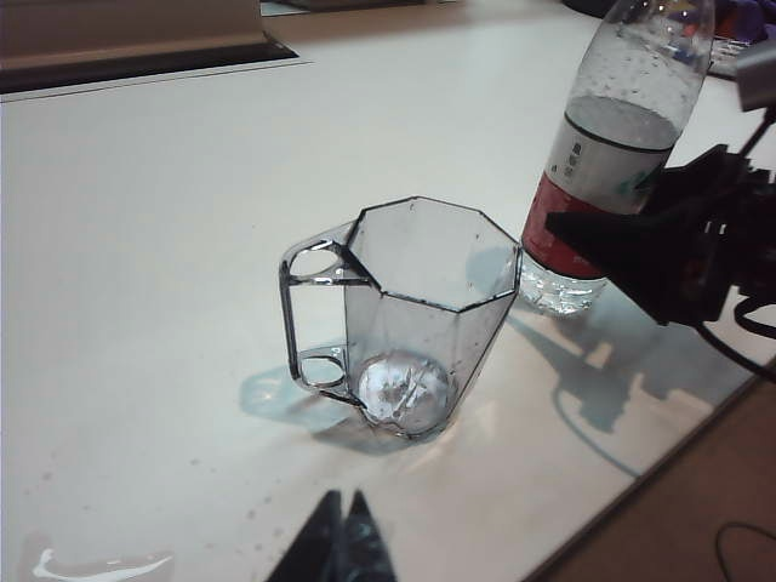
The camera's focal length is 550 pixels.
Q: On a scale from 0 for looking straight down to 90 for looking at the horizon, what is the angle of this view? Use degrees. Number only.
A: 48
